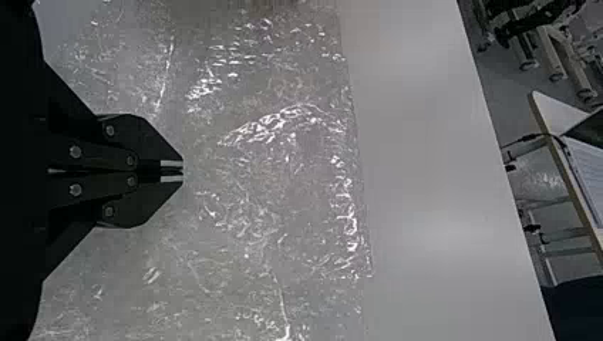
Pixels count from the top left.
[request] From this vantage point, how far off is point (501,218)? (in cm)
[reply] That's 35.8 centimetres.
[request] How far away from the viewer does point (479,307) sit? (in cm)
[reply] Maybe 28.6 centimetres.
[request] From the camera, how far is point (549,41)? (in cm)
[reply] Maybe 323.2 centimetres.
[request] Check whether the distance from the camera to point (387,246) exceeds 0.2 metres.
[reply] yes
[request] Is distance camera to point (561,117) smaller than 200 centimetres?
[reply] yes
